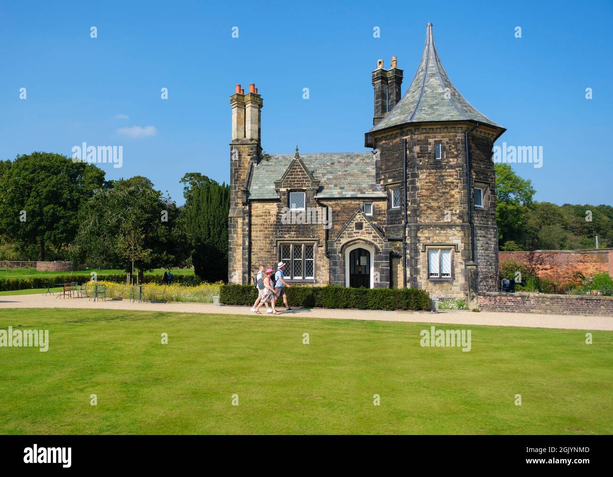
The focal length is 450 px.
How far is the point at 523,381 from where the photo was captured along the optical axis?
8453mm

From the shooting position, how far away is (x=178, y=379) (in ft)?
26.8

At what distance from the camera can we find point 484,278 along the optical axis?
24609mm

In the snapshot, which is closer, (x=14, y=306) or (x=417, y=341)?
(x=417, y=341)

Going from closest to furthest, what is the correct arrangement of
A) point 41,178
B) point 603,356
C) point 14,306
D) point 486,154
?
point 603,356 → point 14,306 → point 486,154 → point 41,178

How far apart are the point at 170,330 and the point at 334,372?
22.5 ft

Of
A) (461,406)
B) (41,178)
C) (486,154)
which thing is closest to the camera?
(461,406)

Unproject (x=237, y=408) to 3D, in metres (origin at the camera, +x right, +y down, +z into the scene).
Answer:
(-1.01, 2.51, 6.61)

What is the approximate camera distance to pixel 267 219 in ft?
90.7

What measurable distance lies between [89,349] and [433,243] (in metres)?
18.4

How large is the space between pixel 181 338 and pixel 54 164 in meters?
60.7

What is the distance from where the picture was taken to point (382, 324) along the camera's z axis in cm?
1639

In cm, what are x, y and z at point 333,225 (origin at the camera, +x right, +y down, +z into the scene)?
(164, -78, 2714)

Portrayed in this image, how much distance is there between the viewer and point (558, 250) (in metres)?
35.8

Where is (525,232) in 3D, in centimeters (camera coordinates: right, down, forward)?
(3349, -90, 6875)

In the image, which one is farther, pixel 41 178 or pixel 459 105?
pixel 41 178

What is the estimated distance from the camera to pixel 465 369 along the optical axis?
940 centimetres

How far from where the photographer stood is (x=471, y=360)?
1030 centimetres

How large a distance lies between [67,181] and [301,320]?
57246 mm

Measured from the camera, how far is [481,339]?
13266mm

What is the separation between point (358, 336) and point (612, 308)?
13.0 meters

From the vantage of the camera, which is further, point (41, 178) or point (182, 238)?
point (41, 178)
